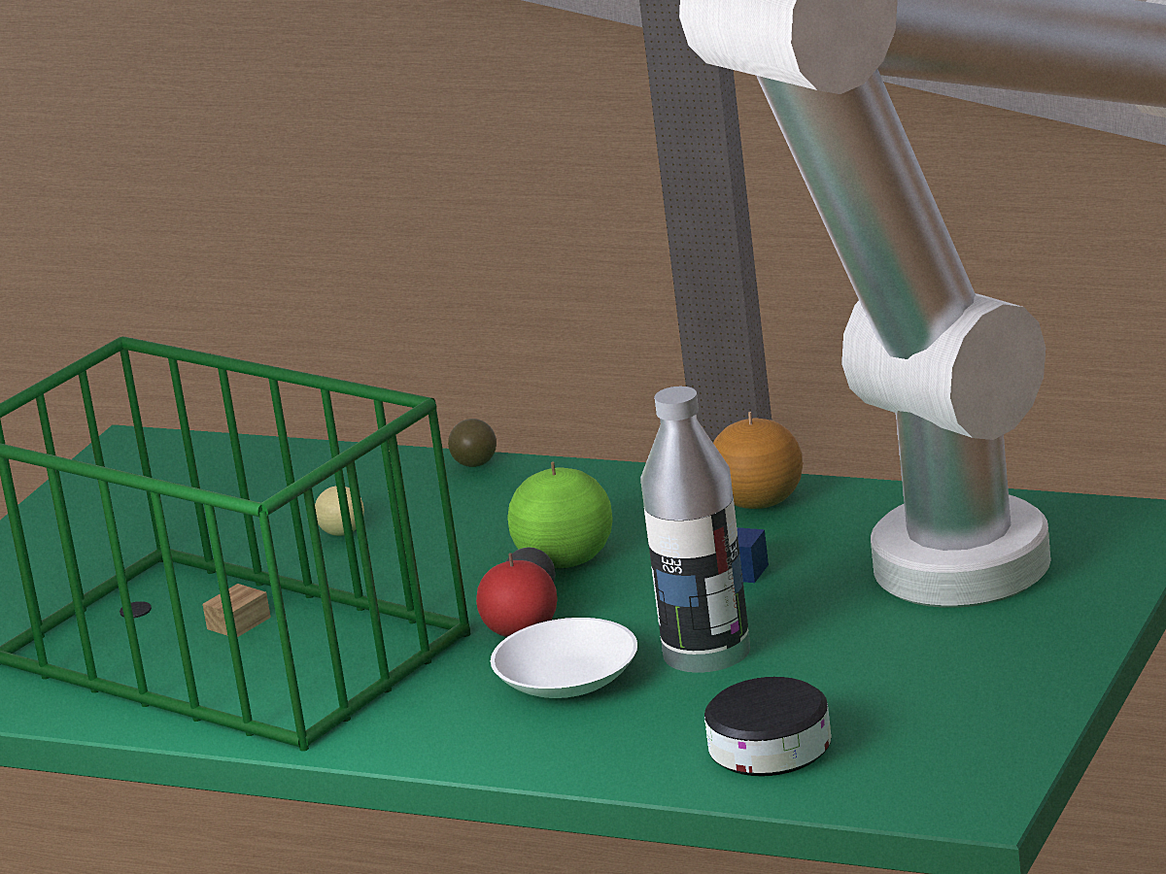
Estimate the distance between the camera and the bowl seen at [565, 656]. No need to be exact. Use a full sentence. The camera is separated from the bowl seen at [565, 656] by 9ft.
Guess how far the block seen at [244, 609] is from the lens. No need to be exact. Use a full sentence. By my estimate, the block seen at [244, 609] is 9ft from the camera.
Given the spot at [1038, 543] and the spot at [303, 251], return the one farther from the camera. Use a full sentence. Ranking the spot at [1038, 543] and the spot at [303, 251] by depth, the farther comes out as the spot at [303, 251].
